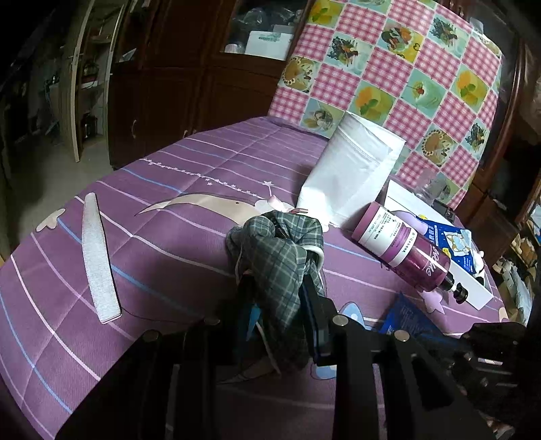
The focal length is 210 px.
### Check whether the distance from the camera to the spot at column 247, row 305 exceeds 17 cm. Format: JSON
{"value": false}

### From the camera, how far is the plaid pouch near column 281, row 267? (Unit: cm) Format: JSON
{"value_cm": 9.9}

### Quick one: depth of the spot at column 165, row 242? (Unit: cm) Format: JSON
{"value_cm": 17.4}

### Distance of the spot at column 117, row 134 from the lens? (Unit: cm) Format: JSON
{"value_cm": 91.3}

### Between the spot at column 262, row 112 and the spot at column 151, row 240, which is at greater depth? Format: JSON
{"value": "spot at column 262, row 112"}

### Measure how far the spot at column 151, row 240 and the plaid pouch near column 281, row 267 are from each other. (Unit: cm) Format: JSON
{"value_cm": 13.9}

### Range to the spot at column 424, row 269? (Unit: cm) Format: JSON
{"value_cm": 19.1}

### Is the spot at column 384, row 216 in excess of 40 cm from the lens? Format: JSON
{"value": false}

